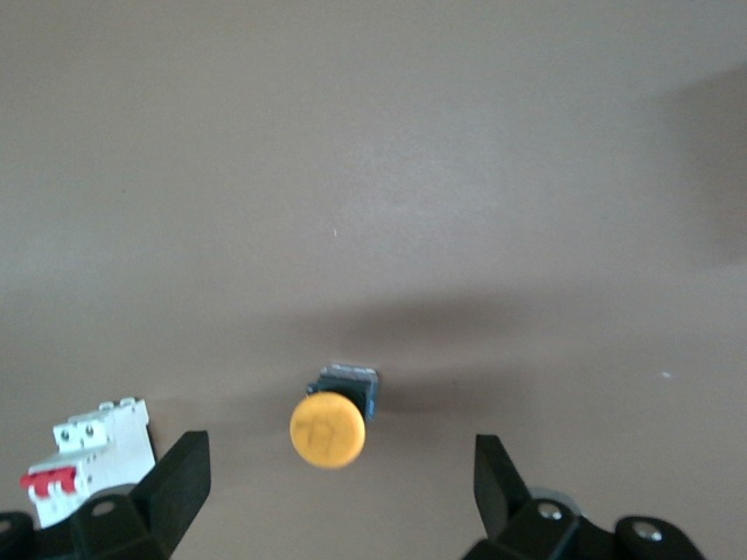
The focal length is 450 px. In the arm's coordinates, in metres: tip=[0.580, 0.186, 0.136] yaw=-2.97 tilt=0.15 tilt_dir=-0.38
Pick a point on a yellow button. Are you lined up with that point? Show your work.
Yellow button: pixel (328, 428)
Spot straight below the gripper: (384, 363)
Error right in the picture: about -0.021 m
Error up in the picture: about -0.019 m
Picture right, in the arm's axes = (cos(yaw), sin(yaw)) = (cos(-2.97), sin(-2.97)) = (-0.985, -0.171)
Picture up, in the arm's axes = (-sin(yaw), cos(yaw)) = (0.171, -0.985)
Move = error right * picture right + error up * picture up = -0.021 * (-0.985, -0.171) + (-0.019) * (0.171, -0.985) = (0.017, 0.022) m
New position = tip + move = (0.580, 0.186) + (0.017, 0.022) = (0.597, 0.208) m
Length of the move = sqrt(0.017^2 + 0.022^2) = 0.028 m
Lined up (within 0.02 m)? 0.028 >= 0.02, so no
